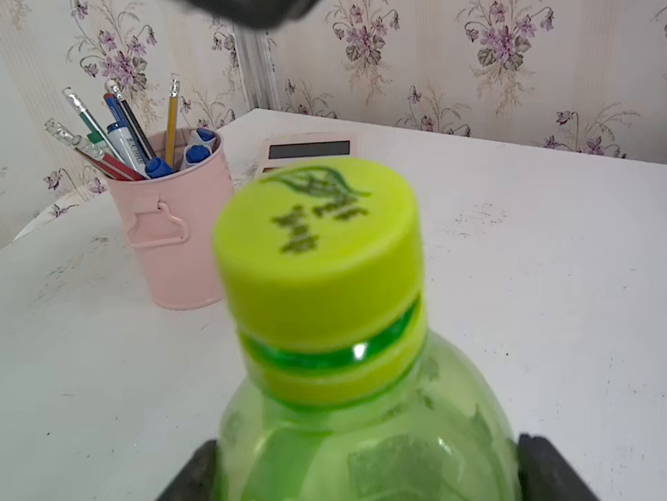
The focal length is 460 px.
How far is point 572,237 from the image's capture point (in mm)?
404

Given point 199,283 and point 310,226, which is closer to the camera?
point 310,226

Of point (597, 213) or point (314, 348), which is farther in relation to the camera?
point (597, 213)

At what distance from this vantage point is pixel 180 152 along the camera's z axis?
39.9 centimetres

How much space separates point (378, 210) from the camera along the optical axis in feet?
0.220

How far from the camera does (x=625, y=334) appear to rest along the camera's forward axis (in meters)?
0.317

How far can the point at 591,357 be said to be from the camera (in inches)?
12.09

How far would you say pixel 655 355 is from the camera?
30.0 centimetres

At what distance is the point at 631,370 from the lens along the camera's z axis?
0.295m

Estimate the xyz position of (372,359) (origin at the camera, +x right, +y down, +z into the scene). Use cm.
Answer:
(0.6, 1.5, 7.3)

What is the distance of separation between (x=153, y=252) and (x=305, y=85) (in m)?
0.497

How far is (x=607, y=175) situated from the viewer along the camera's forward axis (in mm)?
474

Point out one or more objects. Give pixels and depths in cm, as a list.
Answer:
- yellow-green cap (319, 251): 6.4 cm

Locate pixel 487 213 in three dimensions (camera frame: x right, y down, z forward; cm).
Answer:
(15.7, -3.6, 45.1)

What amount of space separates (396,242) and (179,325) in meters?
0.357

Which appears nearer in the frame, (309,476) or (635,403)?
(309,476)

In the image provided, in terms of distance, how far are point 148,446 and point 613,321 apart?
32.5cm

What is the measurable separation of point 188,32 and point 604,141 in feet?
2.024
